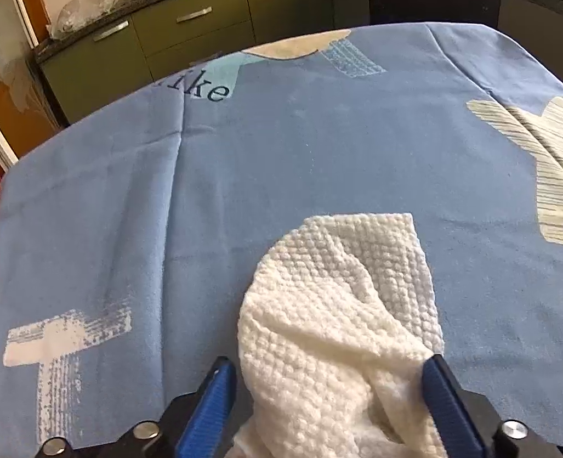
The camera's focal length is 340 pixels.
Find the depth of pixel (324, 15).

The camera is 1.363m from pixel (324, 15).

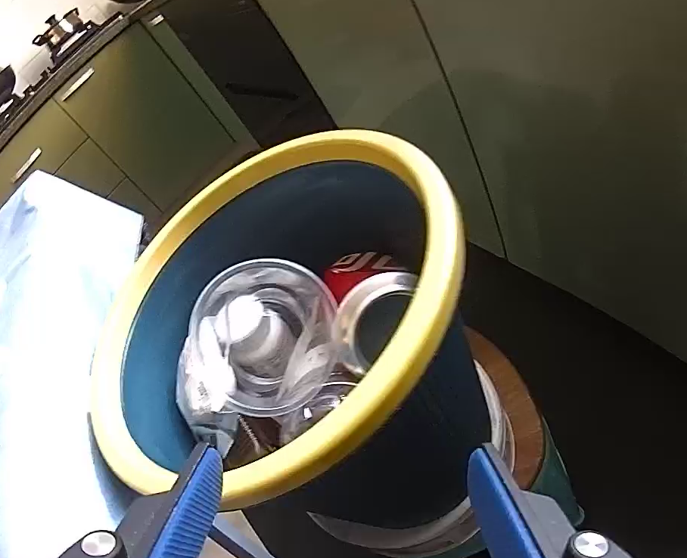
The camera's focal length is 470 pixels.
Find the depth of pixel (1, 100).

The camera is 1.331m from pixel (1, 100).

